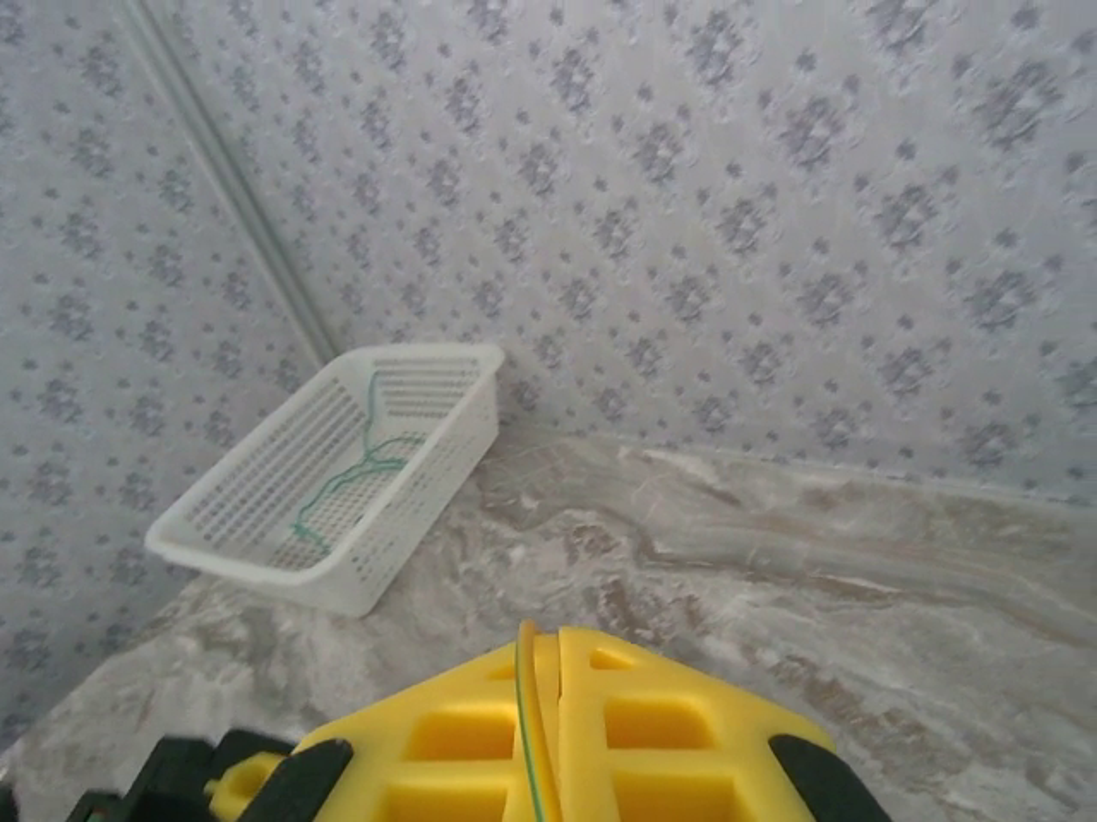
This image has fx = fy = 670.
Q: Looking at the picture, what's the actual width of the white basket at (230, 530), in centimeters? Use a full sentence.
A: Measured across, the white basket at (230, 530) comes to 35.4 centimeters.
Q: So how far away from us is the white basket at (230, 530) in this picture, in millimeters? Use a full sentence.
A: Relative to the camera, the white basket at (230, 530) sits at a depth of 718 millimeters.
